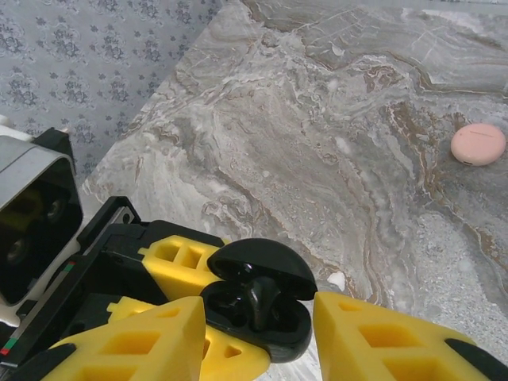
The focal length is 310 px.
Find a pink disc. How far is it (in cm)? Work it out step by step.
Location: (478, 144)
Opposite edges: (478, 123), (478, 166)
Apparent size = 166 − 123 = 43 px
Physical size ≈ 4.9 cm
Depth = focal length × physical size ÷ apparent size = 310 × 4.9 ÷ 43 = 35.3 cm
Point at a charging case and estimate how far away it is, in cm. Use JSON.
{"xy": [266, 317], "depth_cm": 12.0}
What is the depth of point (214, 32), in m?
0.664
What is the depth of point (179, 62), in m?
0.672
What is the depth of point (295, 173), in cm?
43.3
